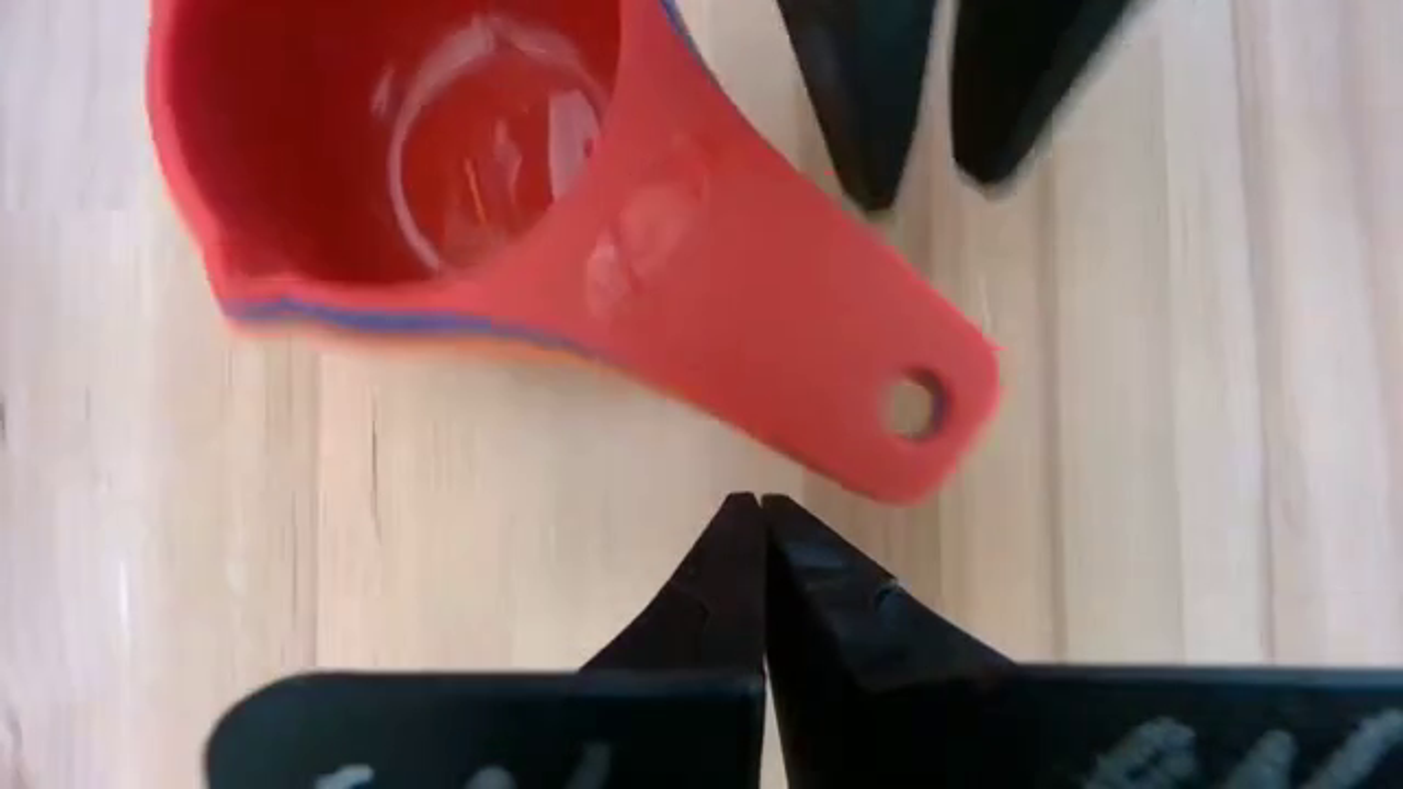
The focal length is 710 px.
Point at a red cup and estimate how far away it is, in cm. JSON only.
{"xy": [465, 167], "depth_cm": 15.9}
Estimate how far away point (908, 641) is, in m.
0.063
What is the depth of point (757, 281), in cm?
9.8
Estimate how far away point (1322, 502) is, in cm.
13.5
